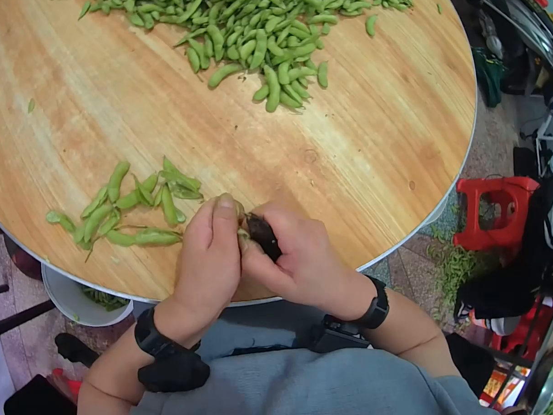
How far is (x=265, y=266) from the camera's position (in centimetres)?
22.5

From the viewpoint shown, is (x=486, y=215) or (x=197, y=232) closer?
(x=197, y=232)

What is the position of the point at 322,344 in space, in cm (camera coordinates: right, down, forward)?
(5.1, 14.5, 27.0)

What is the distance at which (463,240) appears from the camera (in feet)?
4.101

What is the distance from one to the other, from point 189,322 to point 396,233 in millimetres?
288

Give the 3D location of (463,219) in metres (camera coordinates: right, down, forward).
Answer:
(1.081, 0.084, 1.343)

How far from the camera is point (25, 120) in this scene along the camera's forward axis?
25.0 centimetres

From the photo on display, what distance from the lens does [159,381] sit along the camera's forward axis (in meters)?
0.200

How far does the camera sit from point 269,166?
1.070 feet

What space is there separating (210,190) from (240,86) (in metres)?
0.136

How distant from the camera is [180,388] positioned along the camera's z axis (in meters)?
0.192

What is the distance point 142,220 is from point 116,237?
37 millimetres

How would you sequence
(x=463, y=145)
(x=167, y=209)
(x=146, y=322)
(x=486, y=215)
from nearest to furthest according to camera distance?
(x=146, y=322), (x=167, y=209), (x=463, y=145), (x=486, y=215)

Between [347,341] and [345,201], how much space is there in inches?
6.72

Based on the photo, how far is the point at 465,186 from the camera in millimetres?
1291

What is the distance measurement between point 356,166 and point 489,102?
1.943 metres

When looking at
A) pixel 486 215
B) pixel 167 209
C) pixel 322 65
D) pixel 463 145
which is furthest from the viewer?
pixel 486 215

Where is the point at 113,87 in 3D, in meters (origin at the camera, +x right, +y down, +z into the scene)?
(-0.205, -0.151, 0.286)

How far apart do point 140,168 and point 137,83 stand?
11.3 cm

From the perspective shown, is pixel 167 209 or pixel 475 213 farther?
pixel 475 213

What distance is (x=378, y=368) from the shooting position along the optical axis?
214 mm

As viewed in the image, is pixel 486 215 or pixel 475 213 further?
pixel 486 215

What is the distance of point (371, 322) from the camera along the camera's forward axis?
27.3 centimetres
